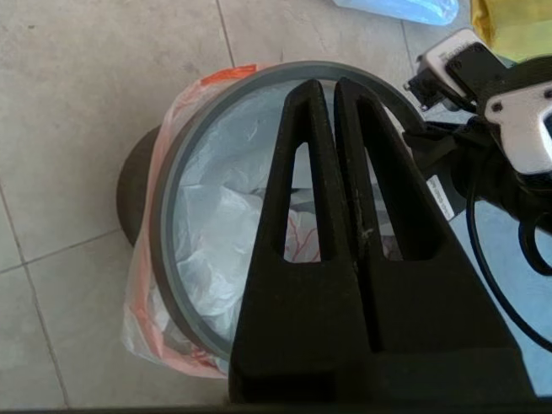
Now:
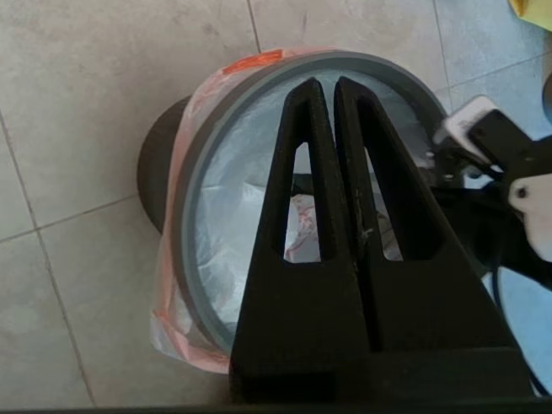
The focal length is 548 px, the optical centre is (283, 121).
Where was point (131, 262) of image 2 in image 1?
[117, 295]
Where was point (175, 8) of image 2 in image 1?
[158, 48]
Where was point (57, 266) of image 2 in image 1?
[44, 300]
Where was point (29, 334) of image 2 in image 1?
[16, 369]
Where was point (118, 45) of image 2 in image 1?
[103, 84]
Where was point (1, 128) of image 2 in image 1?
out of view
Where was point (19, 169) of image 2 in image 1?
[7, 205]
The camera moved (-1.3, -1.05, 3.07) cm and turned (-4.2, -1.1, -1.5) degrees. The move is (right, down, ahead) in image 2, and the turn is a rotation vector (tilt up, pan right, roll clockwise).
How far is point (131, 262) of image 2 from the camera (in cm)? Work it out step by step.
Match in image 1: (117, 295)
Lens distortion: small
Corrected for the turn = (117, 295) rotated by (4.2, 1.1, 1.5) degrees = (128, 247)
Shift in y = 247 - 262 = -15 px
Pixels from centre = 247 - 121 = 126 px
Depth = (focal length × move down - pixels from centre × move ahead) / shift = (548 × (-1.05) - 126 × 3.07) / (-15) = (-575.4 - 386.82) / (-15) = -962.22 / (-15) = 64.1 cm
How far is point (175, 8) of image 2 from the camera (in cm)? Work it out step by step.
Match in image 1: (158, 48)
Lens distortion: small
Corrected for the turn = (158, 48) rotated by (4.2, 1.1, 1.5) degrees = (170, 4)
Shift in x = 170 - 175 = -5 px, too small to triangulate
Estimated depth ≈ 64.8 cm
